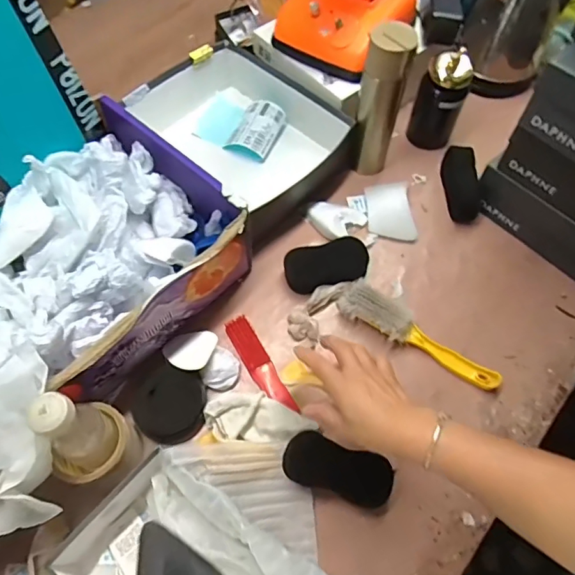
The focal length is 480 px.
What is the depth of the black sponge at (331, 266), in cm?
72.1
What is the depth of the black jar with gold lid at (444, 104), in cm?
78.0
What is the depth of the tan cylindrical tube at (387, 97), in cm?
72.9
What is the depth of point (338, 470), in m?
0.580
